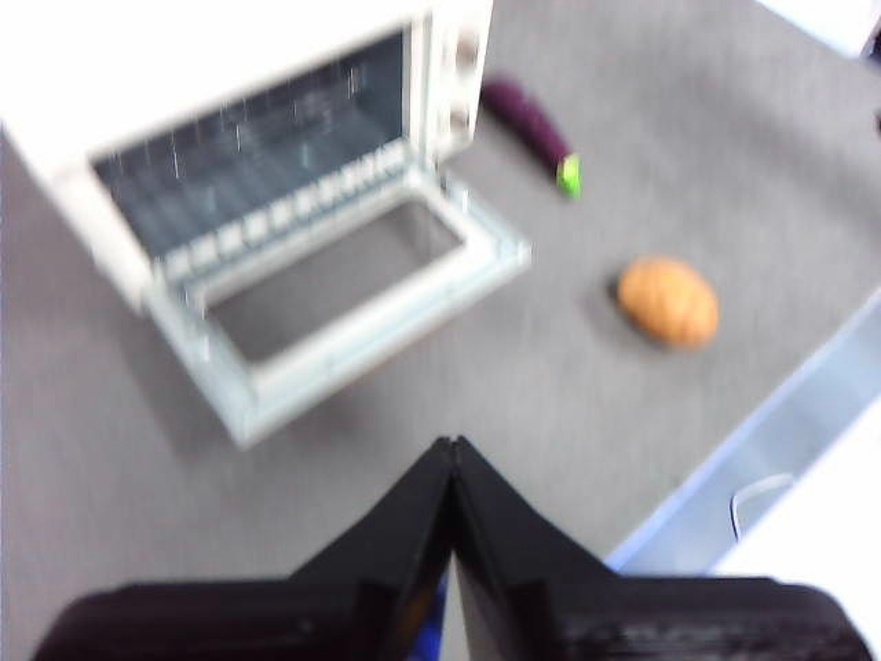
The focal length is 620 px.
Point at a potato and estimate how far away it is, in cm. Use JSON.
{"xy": [665, 295], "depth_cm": 55.5}
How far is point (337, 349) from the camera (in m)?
0.49
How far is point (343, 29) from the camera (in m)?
0.45
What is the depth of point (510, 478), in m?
0.51
